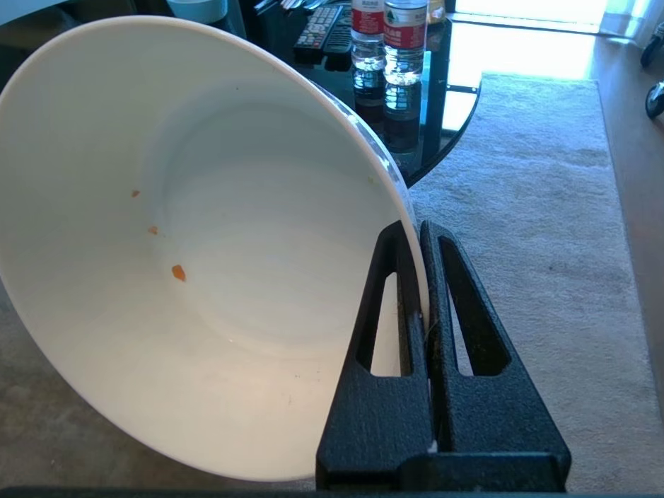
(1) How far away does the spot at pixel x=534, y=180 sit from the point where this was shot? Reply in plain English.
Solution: Around 120.0 cm.
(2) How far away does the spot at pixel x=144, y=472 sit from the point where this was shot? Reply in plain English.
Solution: Around 78.8 cm.
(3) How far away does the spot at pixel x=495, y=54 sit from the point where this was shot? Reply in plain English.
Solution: Around 172.3 cm.
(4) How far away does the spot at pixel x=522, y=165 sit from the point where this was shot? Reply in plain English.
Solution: Around 124.6 cm.
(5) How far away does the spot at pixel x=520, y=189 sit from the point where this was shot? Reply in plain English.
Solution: Around 118.1 cm.
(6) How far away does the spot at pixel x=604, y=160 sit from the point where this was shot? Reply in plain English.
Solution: Around 124.2 cm.
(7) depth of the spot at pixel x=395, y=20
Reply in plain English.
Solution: Estimated at 64.6 cm.
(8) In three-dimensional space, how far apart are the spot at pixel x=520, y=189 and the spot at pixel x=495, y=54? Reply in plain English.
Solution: roughly 82.2 cm
